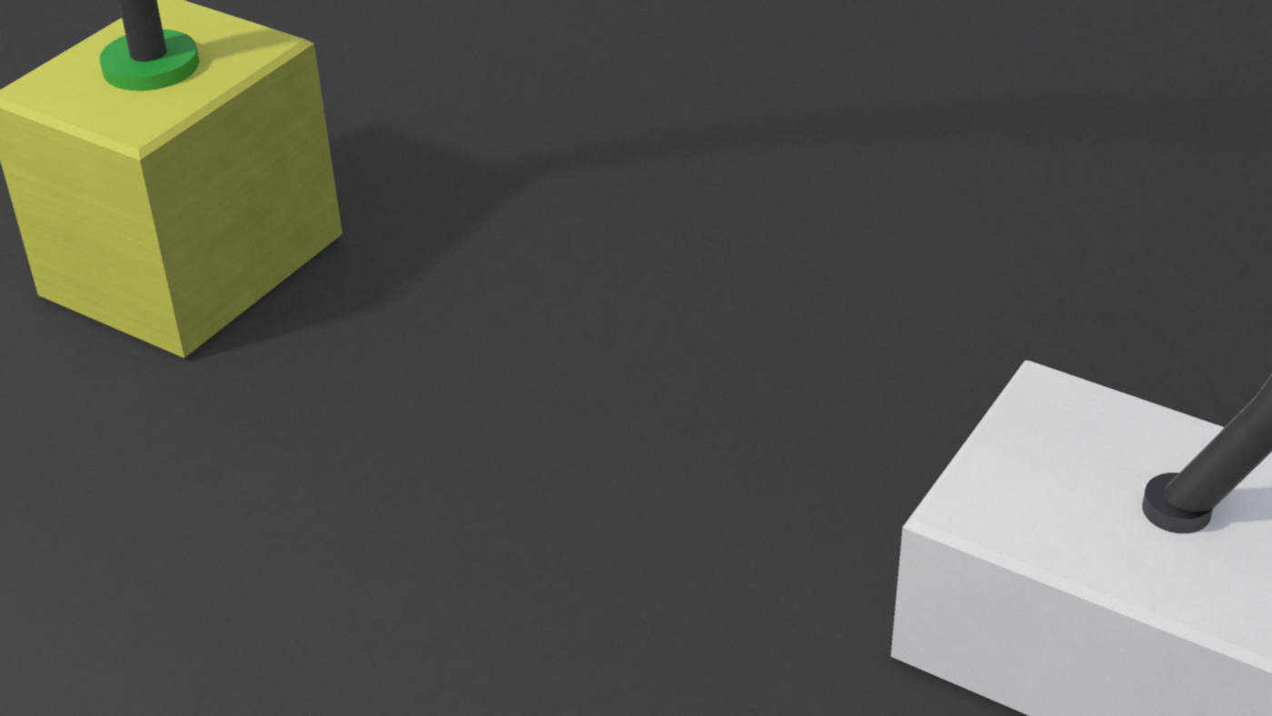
Depth of point (76,151) from the viewer? Answer in a sentence.
=> It's about 56.2cm away.
How far away does point (1087,394) sit from the point where this was shot? Tell me briefly.
=> About 49.4cm from the camera.
What's the depth to point (237,668)? Tell me briefly.
=> Looks like 49.4cm.
Is point (780,28) nearer to the point the photo was taken from than point (30,320)?
=> nope
